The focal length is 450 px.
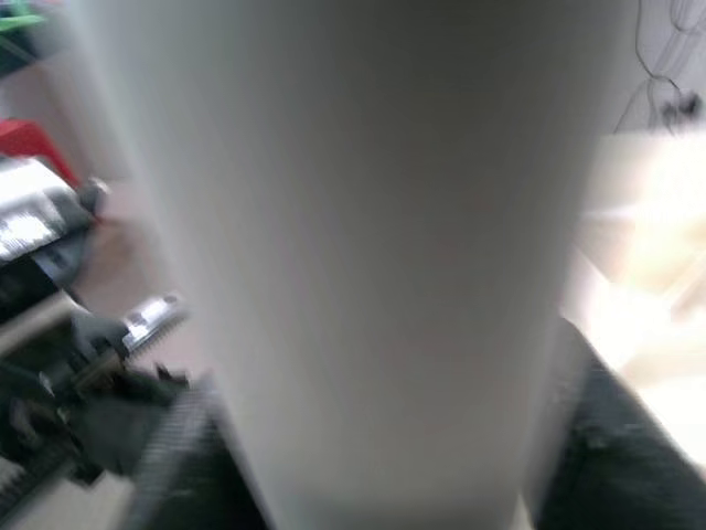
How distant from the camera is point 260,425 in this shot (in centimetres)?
6.8

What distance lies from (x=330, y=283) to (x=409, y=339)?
0.013m

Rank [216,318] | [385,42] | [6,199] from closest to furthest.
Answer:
1. [385,42]
2. [216,318]
3. [6,199]

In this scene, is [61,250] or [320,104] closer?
[320,104]

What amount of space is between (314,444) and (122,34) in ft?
0.187

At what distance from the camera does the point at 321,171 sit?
4.5 cm

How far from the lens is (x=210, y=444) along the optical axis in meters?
0.070

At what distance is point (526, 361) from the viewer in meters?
0.061

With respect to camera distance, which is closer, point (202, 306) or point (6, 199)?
point (202, 306)

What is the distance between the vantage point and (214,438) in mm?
71

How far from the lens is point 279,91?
42 millimetres

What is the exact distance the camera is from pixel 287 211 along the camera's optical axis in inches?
1.90

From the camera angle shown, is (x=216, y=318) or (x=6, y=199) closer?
(x=216, y=318)

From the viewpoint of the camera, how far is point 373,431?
63mm

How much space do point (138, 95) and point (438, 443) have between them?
0.193ft

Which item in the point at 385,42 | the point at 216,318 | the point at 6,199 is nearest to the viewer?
the point at 385,42

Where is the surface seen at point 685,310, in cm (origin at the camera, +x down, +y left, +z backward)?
(3.4, -22.3, -29.7)

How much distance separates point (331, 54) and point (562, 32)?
22 millimetres

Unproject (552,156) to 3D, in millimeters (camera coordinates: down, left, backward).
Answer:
(-11, -21, -46)

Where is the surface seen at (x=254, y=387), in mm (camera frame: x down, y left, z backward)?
(18, 14, -64)

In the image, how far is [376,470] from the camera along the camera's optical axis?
0.068 m
